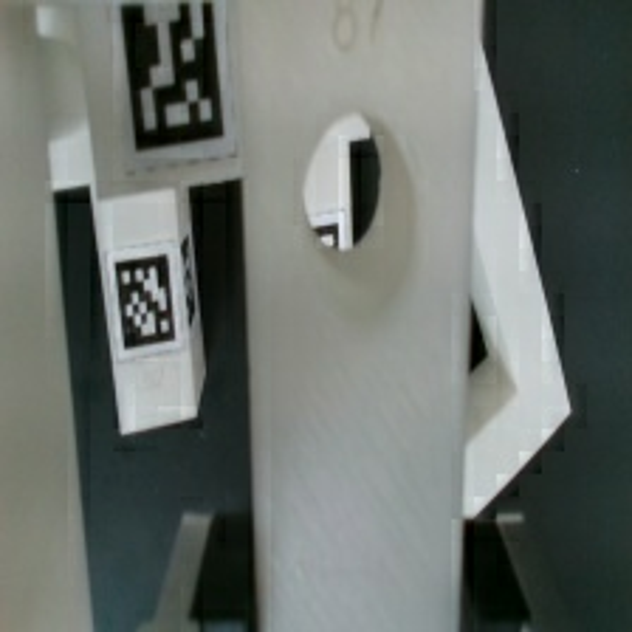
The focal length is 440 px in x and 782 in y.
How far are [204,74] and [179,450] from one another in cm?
15.1

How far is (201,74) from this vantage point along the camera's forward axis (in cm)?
9.2

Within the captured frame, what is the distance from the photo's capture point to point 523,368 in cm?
19.4

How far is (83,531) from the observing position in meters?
0.222

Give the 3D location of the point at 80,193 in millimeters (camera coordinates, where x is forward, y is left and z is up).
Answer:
(198, 106, 29)

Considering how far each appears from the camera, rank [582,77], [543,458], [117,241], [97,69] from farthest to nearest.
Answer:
[543,458] > [582,77] > [117,241] > [97,69]

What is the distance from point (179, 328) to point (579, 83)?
192 millimetres

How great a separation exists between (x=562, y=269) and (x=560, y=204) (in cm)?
1.8

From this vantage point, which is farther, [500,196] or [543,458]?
[543,458]

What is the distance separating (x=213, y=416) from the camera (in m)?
0.219

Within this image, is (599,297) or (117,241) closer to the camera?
(117,241)

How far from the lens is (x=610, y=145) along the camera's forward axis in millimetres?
214

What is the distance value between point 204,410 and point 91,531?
0.218 feet

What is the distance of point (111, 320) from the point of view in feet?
0.588

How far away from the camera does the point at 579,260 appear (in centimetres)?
22.1

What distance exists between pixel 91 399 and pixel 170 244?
72 millimetres

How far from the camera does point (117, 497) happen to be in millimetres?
221

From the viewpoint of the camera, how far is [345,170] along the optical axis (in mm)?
181

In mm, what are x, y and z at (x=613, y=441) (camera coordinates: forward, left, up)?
(236, -155, -39)

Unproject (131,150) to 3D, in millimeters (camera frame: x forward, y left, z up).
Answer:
(96, 41, 19)

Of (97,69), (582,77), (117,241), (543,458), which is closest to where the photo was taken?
(97,69)

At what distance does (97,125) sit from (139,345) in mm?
95
